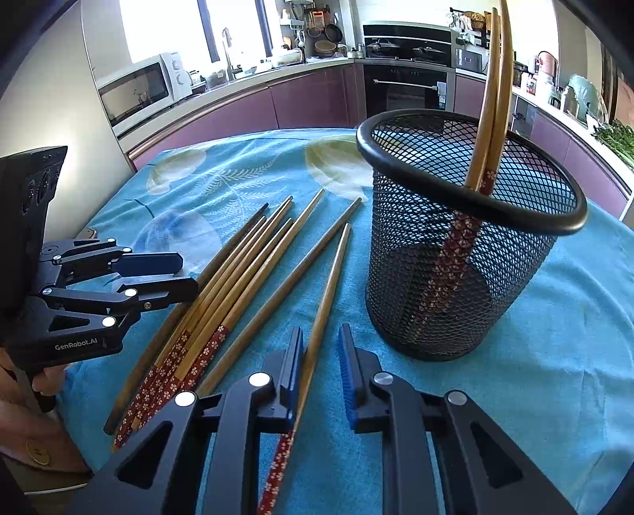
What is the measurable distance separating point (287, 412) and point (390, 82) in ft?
7.825

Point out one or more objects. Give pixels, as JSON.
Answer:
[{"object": "microwave", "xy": [138, 87]}, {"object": "black mesh cup", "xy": [467, 245]}]

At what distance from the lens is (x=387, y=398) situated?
0.224 feet

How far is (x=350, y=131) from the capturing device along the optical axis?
268 millimetres

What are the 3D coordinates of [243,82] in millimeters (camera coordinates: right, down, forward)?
(-294, -751, 699)

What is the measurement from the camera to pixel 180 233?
0.686ft

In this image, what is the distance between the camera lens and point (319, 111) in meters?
1.347

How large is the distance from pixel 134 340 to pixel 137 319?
0.055 meters

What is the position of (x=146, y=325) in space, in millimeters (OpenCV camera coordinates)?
(-130, 38, 148)

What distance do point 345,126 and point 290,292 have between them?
2161 millimetres

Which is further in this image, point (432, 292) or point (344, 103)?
point (344, 103)

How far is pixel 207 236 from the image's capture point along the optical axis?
0.200 meters

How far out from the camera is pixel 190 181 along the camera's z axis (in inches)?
10.89

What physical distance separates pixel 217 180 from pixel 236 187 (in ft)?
0.108

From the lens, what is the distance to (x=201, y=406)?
0.066m

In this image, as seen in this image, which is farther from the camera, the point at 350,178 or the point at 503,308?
the point at 350,178

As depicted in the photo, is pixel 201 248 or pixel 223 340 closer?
pixel 223 340

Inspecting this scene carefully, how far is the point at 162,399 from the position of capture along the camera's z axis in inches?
4.24
